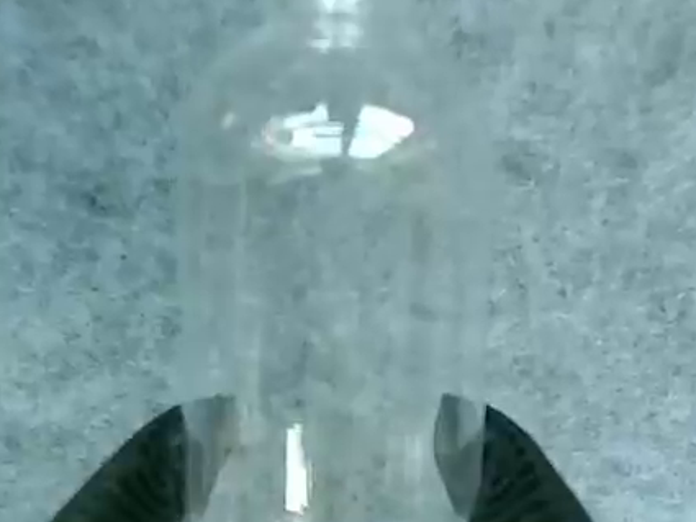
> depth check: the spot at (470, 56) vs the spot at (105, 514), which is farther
the spot at (470, 56)
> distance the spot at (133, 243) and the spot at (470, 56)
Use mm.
about 73 millimetres
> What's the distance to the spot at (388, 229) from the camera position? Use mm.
about 133 millimetres
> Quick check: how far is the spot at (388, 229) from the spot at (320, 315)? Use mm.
about 20 millimetres
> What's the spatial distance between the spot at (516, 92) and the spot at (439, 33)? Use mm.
about 18 millimetres
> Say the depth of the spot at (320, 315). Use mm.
about 135 millimetres
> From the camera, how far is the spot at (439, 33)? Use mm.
about 134 millimetres
